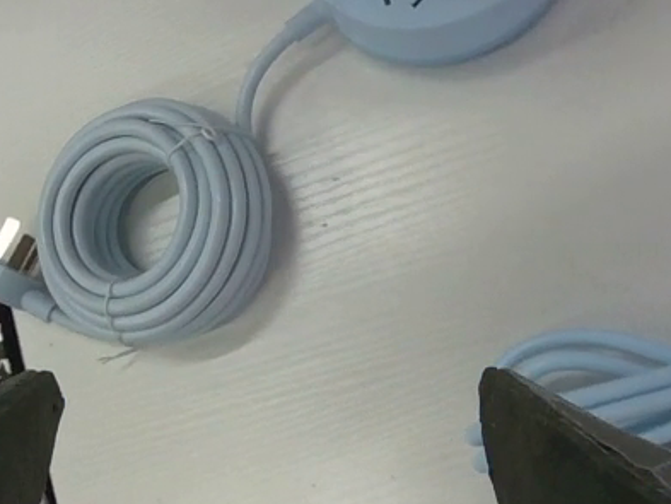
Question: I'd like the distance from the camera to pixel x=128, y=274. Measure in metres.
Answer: 0.32 m or so.

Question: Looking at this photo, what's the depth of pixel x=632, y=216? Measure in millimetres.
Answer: Roughly 298 mm.

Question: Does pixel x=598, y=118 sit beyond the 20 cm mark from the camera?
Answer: Yes

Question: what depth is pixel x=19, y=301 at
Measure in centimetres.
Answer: It's about 33 cm away.

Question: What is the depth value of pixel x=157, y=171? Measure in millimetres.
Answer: Maybe 340 mm.

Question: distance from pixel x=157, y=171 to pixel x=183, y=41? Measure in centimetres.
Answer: I get 7 cm.

